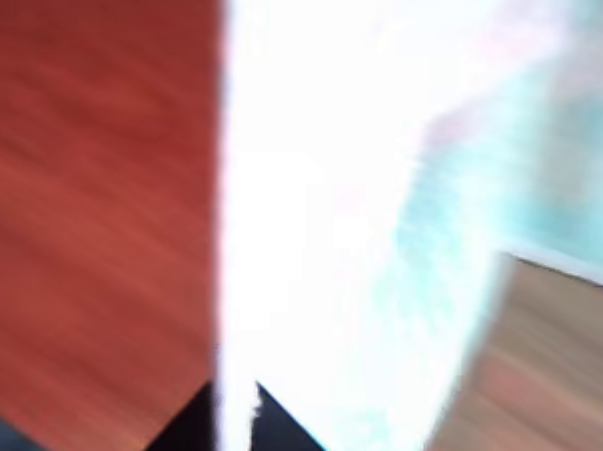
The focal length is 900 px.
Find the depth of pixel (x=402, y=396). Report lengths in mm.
254 millimeters
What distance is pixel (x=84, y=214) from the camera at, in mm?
262 millimeters
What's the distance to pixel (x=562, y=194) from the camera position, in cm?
24.4 centimeters
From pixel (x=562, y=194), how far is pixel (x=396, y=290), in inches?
2.0 inches
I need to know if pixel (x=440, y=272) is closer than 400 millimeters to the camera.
yes
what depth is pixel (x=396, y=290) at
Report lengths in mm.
249 millimeters
